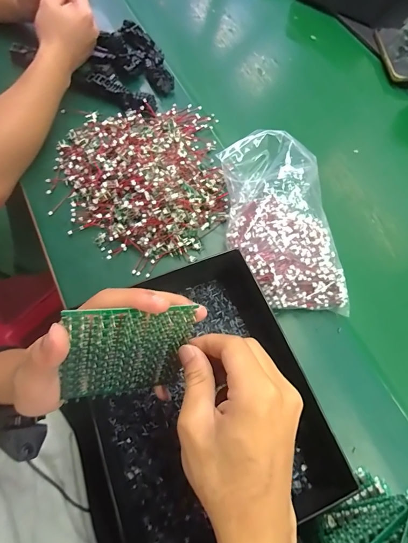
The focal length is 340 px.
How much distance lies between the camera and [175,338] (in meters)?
0.246

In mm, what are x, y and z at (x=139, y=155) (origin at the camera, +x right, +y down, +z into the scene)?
(-87, -156, 458)

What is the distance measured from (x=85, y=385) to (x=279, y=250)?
0.252 meters

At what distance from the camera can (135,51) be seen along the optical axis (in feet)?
1.889

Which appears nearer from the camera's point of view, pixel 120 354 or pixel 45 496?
pixel 120 354

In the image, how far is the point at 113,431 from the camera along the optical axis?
314mm

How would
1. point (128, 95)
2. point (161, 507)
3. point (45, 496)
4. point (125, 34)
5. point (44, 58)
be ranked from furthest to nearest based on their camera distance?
point (125, 34), point (128, 95), point (44, 58), point (45, 496), point (161, 507)

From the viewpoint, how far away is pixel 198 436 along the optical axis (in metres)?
0.195

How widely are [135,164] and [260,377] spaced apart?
35.3 centimetres

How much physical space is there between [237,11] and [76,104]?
61.3 centimetres

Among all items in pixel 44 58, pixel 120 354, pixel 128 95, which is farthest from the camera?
pixel 128 95

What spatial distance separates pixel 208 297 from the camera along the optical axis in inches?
14.96

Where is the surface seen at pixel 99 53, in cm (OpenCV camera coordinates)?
(-17.8, -37.1, 57.7)

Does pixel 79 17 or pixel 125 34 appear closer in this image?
pixel 79 17

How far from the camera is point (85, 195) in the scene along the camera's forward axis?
0.471m

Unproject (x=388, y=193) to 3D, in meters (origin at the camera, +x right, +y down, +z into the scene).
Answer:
(0.341, -0.145, 0.628)

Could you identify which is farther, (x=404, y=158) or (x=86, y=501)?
(x=404, y=158)

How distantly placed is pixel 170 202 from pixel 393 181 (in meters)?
0.443

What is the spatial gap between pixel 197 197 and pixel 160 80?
0.808 ft

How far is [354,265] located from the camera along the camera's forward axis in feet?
2.155

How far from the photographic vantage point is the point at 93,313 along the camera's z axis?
208mm

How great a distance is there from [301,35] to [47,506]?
92.0 centimetres

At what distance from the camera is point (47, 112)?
479 millimetres
